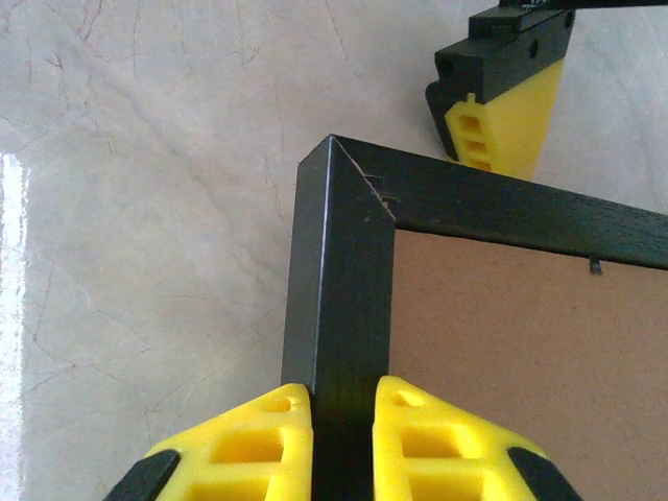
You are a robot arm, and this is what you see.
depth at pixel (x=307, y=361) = 9.7 cm
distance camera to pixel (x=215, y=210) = 15.0 cm
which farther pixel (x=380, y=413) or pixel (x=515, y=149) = pixel (x=515, y=149)
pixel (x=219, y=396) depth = 14.2 cm
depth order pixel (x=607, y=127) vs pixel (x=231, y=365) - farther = pixel (x=607, y=127)
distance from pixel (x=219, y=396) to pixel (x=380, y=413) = 8.5 cm
